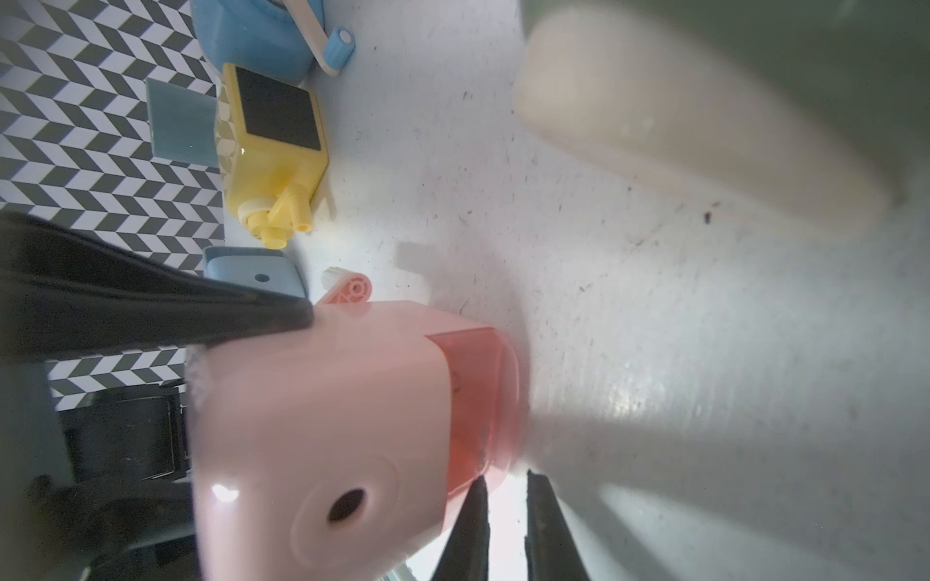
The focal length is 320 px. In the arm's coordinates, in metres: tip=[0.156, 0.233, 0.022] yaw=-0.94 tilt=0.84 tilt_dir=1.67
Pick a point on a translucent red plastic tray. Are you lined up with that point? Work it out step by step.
Translucent red plastic tray: pixel (472, 398)
Going straight down, the gripper lands at: (530, 464)
Gap right in the picture ≈ -0.010 m
Gap up in the picture ≈ 0.022 m
Picture right, in the arm's axes = (cos(yaw), sin(yaw)) = (cos(-0.94), sin(-0.94)) = (0.590, -0.808)
Picture up, in the arm's axes = (-sin(yaw), cos(yaw)) = (0.808, 0.590)
Move = gap right · picture right + gap up · picture up = -0.010 · (0.590, -0.808) + 0.022 · (0.808, 0.590) = (0.012, 0.021) m
Goal = tip + move = (0.156, 0.233) + (0.012, 0.021) = (0.168, 0.254) m
Length of the move = √(0.012² + 0.021²) = 0.024 m
Lined up (within 0.02 m)? 0.024 ≥ 0.02, so no
